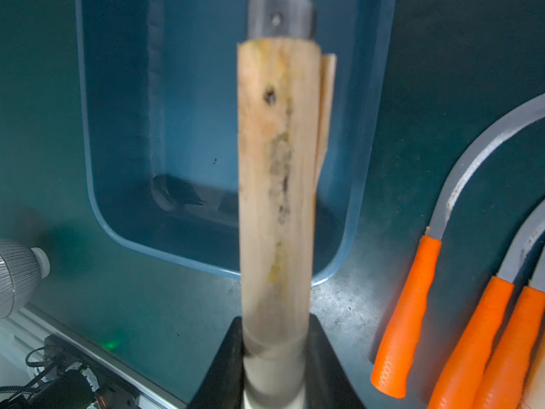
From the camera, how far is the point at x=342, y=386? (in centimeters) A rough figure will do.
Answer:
It's roughly 6 centimeters from the lens.
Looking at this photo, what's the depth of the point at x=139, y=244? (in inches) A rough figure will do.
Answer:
Estimated at 8 inches.
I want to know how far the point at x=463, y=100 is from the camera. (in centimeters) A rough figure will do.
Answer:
Roughly 19 centimeters from the viewpoint.
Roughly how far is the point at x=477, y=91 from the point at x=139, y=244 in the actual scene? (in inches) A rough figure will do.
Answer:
Best guess: 12 inches.
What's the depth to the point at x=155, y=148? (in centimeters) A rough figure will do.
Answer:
26 centimeters, roughly.
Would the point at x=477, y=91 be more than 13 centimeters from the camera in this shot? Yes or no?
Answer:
Yes.
